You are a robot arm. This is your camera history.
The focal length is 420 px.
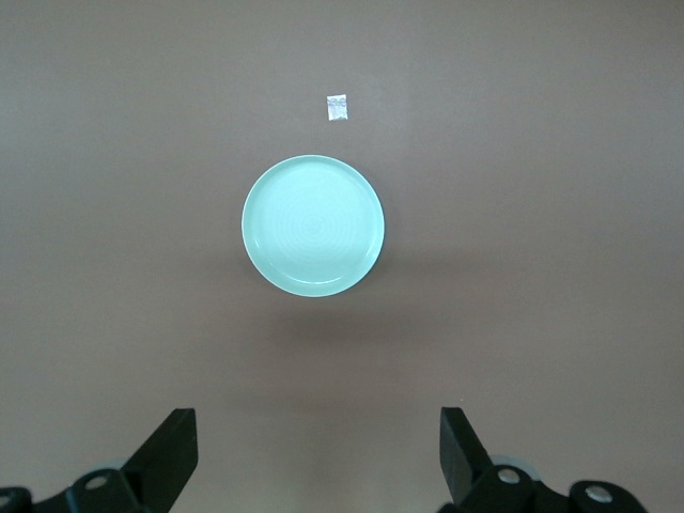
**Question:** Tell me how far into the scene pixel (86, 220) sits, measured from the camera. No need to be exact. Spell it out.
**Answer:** fifty-five centimetres

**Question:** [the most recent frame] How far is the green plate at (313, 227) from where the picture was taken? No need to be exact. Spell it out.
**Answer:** fifty-five centimetres

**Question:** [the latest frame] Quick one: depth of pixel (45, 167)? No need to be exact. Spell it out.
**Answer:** fifty-four centimetres

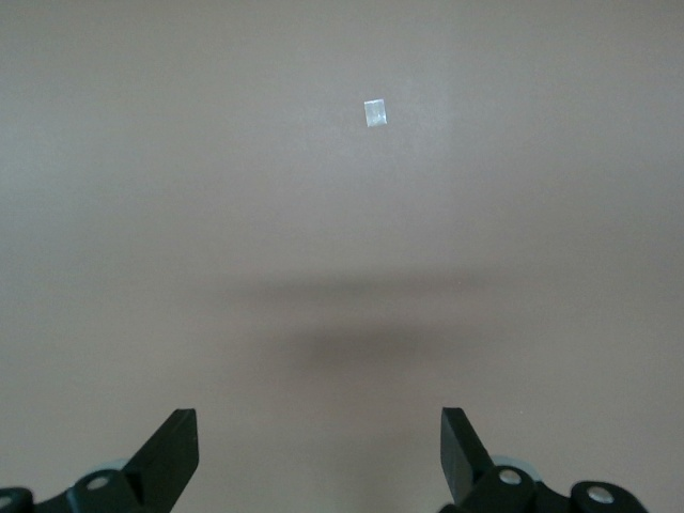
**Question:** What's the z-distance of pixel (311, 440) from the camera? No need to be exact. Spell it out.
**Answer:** fifty-eight centimetres

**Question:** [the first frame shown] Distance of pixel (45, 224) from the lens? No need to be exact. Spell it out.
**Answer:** fifty-six centimetres

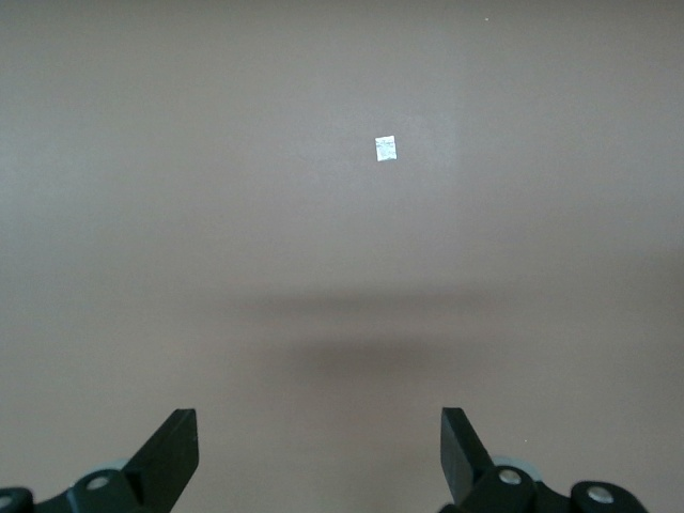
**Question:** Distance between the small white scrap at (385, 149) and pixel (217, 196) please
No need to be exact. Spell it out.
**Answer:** twenty-three centimetres

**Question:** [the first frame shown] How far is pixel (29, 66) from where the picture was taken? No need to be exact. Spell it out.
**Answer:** fifty-one centimetres

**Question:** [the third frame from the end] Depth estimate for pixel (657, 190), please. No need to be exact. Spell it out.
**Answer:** fifty-three centimetres

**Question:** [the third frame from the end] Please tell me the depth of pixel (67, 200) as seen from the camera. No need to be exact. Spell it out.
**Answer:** fifty-five centimetres

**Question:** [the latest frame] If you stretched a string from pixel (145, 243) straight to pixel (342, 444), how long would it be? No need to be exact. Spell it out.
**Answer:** thirty-nine centimetres

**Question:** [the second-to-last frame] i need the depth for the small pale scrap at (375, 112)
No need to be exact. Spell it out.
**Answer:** fifty centimetres

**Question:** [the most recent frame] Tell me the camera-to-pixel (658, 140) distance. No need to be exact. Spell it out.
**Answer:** fifty centimetres

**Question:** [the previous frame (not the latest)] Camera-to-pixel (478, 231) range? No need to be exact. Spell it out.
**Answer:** fifty-two centimetres

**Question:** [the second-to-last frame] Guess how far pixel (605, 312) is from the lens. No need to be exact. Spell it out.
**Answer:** fifty-two centimetres

